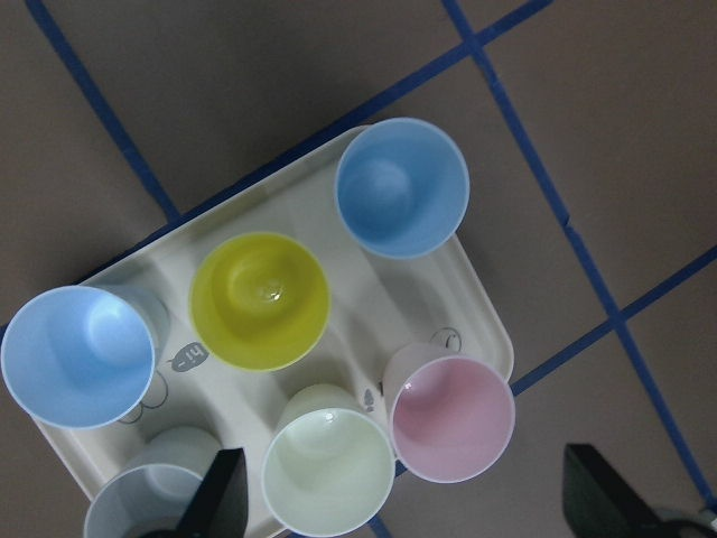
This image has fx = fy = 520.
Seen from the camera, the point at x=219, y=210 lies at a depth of 35 centimeters.
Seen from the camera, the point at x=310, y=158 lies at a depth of 35 centimeters.
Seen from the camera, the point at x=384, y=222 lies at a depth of 35 centimeters.
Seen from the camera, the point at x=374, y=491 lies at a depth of 31 centimeters.
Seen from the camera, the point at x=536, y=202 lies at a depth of 39 centimeters.
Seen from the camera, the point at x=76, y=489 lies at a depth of 36 centimeters.
